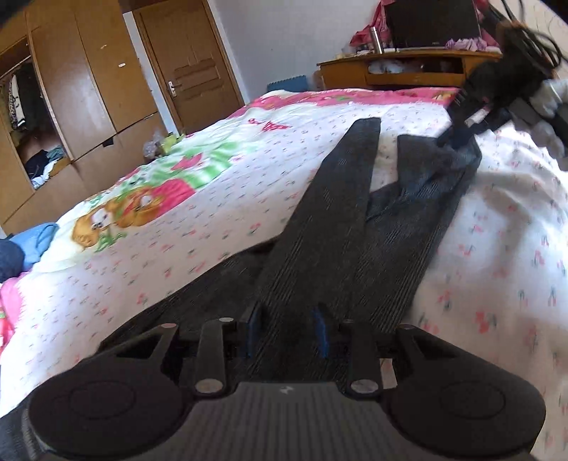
Query: is the spot at x=310, y=133 nearer to camera compared to the spot at x=193, y=251
Result: No.
Query: Range to the spot at x=191, y=100? Round it.
Result: Approximately 238 centimeters.
Query: Give me the depth of the spot at x=308, y=86. Round it.
Result: Depth: 210 centimeters.
Query: Distance of the spot at x=288, y=51 from the lens? Round it.
Result: Roughly 200 centimeters from the viewpoint.
Query: Which is nearer to us in this shot, the spot at x=130, y=191 or the spot at x=509, y=282?
Result: The spot at x=509, y=282 is closest.
